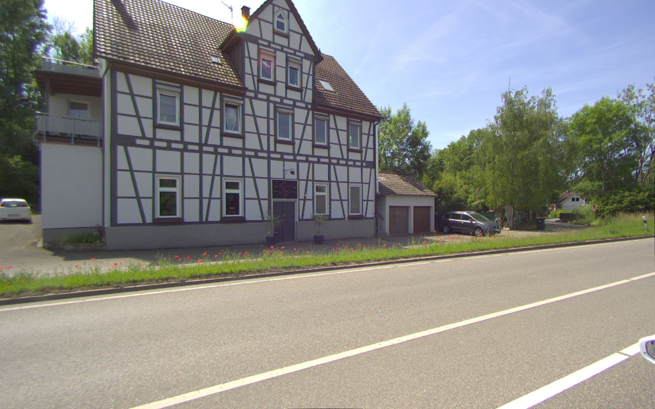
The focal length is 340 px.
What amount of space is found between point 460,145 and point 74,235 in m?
65.4

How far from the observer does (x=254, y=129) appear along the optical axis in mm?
18904

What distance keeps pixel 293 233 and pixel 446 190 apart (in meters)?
15.1

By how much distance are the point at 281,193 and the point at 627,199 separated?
1413 inches

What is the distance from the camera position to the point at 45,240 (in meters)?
14.5

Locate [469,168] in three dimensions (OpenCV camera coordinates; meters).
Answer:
(23.70, -6.21, 57.17)

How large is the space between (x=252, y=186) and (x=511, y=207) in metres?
25.6

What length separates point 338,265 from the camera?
8176 millimetres

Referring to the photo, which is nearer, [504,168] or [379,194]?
[379,194]

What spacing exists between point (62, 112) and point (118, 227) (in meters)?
5.58

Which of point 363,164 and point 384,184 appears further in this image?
point 384,184

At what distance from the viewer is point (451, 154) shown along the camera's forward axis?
2598 inches

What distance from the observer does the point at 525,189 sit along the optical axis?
30857mm

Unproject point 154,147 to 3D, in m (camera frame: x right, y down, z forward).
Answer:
(-8.30, -2.72, 15.86)

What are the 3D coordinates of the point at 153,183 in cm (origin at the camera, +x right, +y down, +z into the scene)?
(-831, -106, 1581)

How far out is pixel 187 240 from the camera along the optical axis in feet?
54.2

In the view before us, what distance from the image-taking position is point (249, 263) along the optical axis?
7.40 metres

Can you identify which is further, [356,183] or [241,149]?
[356,183]

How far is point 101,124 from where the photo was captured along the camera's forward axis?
49.7 feet

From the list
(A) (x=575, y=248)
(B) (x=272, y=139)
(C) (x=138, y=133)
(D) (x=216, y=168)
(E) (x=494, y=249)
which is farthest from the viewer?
(B) (x=272, y=139)

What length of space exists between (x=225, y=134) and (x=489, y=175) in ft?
78.2

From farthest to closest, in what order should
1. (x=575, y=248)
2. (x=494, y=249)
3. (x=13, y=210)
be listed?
(x=13, y=210), (x=575, y=248), (x=494, y=249)

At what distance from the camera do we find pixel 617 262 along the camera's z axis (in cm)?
924
